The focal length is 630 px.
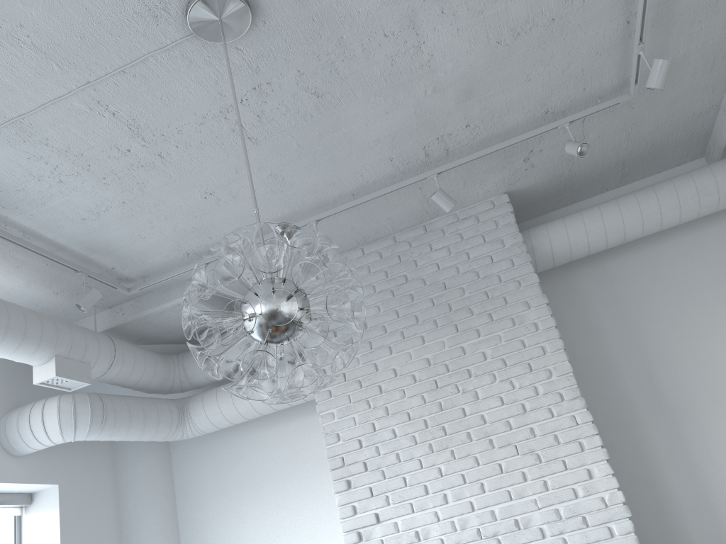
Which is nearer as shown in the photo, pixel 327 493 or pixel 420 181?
pixel 420 181

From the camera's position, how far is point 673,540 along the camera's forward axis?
383 cm

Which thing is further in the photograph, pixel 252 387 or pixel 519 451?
pixel 519 451

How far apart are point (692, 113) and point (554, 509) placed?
2.57m

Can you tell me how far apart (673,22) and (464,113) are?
1.10m

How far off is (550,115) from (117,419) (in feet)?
11.0

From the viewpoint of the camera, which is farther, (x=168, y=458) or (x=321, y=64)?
(x=168, y=458)

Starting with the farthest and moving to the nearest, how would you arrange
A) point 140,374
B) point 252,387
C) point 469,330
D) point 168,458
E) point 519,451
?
point 168,458
point 140,374
point 469,330
point 519,451
point 252,387

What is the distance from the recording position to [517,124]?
3.61 m

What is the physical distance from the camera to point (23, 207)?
3.24 m

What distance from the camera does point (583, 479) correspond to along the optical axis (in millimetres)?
3568

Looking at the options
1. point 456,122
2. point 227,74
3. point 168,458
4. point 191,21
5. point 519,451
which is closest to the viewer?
point 191,21

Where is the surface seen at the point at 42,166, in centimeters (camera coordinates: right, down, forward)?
(-153, -50, 299)

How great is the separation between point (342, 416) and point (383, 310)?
0.76 m

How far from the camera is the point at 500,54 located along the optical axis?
303 cm

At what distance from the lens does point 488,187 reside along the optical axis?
4196 millimetres

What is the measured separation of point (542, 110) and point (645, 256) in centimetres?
156

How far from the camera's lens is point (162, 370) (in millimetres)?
4662

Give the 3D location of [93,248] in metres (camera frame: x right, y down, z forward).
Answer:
(-1.60, -0.14, 3.73)

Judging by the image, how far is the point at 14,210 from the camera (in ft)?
10.6

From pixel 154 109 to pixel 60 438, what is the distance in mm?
2360

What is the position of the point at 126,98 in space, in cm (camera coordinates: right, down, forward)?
(-103, -75, 273)

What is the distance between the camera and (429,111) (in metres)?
3.31
